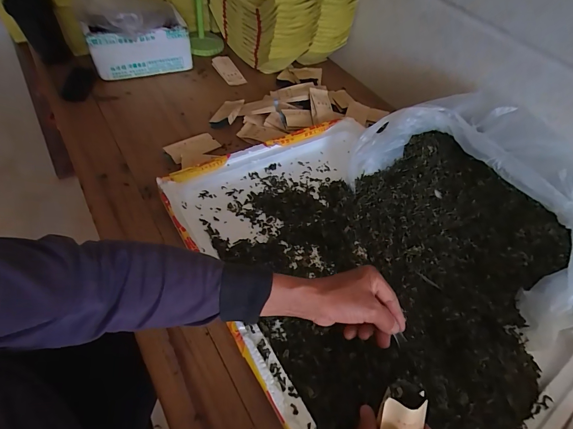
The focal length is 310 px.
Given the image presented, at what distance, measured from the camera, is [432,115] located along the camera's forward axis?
53.4 centimetres

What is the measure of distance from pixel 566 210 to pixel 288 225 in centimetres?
39.5

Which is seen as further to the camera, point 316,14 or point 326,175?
point 316,14

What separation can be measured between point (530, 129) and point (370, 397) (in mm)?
498

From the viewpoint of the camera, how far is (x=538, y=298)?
435 millimetres

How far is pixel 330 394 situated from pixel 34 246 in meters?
0.352

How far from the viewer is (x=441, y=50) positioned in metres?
0.698

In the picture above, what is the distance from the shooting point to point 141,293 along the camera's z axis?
0.333 m

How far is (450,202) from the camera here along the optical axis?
564mm

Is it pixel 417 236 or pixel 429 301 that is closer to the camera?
pixel 429 301

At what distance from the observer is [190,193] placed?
0.541 metres

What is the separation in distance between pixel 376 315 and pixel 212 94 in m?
0.640

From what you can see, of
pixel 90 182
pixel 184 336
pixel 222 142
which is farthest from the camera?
pixel 222 142

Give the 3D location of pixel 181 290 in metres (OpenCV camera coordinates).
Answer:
(-0.116, 0.084, 0.347)

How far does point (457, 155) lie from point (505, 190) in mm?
113

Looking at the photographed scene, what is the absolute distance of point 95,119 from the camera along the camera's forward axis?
2.164 ft

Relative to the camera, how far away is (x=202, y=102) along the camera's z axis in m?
0.741

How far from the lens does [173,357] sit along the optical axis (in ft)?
1.382

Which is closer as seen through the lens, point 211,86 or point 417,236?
point 417,236

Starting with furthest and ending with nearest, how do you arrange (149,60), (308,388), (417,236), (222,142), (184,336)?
(149,60) > (222,142) > (417,236) > (184,336) > (308,388)

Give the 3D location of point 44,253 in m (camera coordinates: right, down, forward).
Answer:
(-0.219, 0.035, 0.285)

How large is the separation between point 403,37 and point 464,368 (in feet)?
2.389

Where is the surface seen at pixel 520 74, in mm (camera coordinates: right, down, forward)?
(436, -261, 584)
